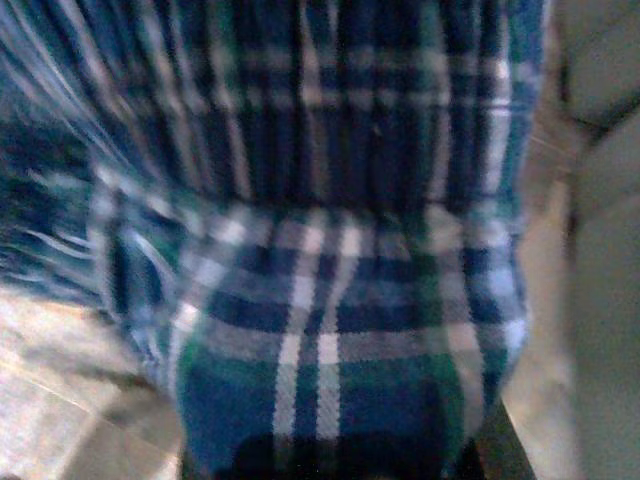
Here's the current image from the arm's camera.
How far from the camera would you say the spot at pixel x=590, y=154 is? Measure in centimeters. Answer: ~83.5 cm
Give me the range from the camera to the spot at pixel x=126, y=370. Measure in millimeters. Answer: ~647 mm
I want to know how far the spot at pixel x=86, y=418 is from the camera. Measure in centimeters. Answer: ~61.6 cm
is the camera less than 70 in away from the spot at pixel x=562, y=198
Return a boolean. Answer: true
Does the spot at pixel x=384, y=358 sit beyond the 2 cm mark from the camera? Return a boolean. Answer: true
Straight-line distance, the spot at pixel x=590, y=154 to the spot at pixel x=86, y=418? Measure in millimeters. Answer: ~1046 mm
